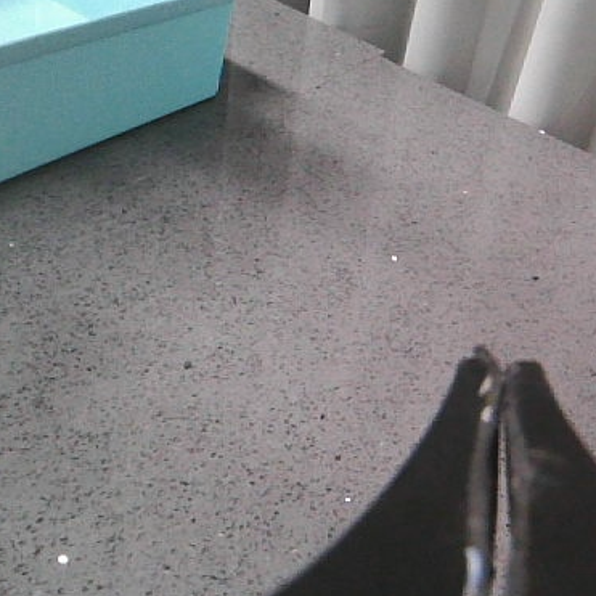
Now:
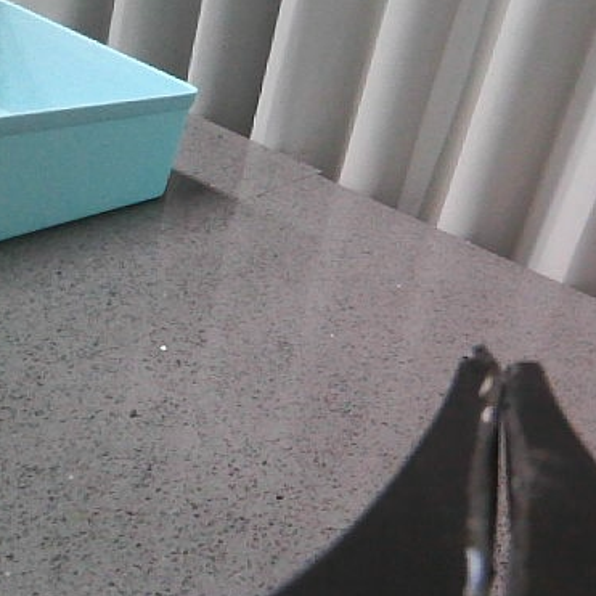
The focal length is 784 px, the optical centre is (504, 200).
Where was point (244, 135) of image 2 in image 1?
[302, 11]
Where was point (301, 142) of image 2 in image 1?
[362, 17]
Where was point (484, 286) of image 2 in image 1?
[557, 187]
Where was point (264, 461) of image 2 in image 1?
[322, 415]
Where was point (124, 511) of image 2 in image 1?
[178, 481]
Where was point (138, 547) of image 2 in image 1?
[193, 522]
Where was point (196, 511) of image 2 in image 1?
[252, 478]
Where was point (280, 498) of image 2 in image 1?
[338, 459]
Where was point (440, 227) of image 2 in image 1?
[512, 115]
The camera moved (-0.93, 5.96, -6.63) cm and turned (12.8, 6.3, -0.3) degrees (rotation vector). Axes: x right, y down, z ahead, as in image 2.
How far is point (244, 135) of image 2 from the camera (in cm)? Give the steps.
Match in image 1: (302, 11)
Lens distortion: small
Without the rotation = (302, 11) rotated by (-12.8, -6.3, 0.3) degrees = (215, 185)
Parallax in y = 185 - 135 = 50 px
Pixels from centre = 185 - 200 = -15 px
Depth = (focal length * move down - pixels from centre * move ahead) / parallax = (784 * 5.96 - (-15) * (-6.63)) / 50 = (4672.64 - 99.45) / 50 = 4573.19 / 50 = 91.5 cm
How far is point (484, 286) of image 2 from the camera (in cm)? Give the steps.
Match in image 1: (557, 187)
Lens distortion: small
Without the rotation = (557, 187) rotated by (-12.8, -6.3, 0.3) degrees = (470, 365)
Parallax in y = 365 - 286 = 79 px
Pixels from centre = 365 - 200 = 165 px
Depth = (focal length * move down - pixels from centre * move ahead) / parallax = (784 * 5.96 - 165 * (-6.63)) / 79 = (4672.64 - (-1093.95)) / 79 = 5766.59 / 79 = 73.0 cm
